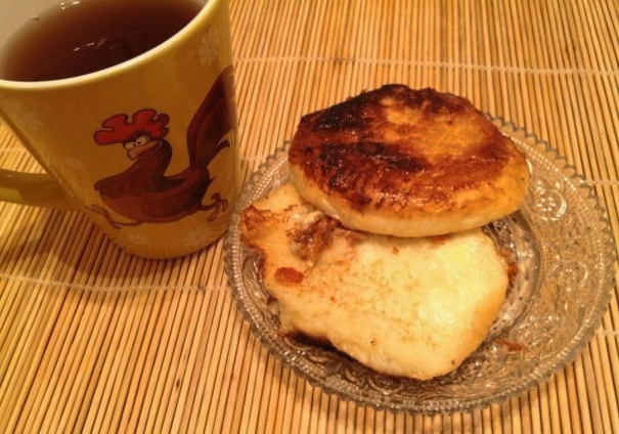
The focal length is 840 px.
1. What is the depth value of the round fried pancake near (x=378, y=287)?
12.7 inches from the camera.
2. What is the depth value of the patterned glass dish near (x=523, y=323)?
13.0 inches from the camera.
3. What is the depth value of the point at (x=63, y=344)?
14.1 inches from the camera.
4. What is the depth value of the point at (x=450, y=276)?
12.6 inches from the camera.
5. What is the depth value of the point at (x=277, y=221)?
13.6 inches from the camera.
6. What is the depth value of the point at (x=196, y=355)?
13.7 inches from the camera.
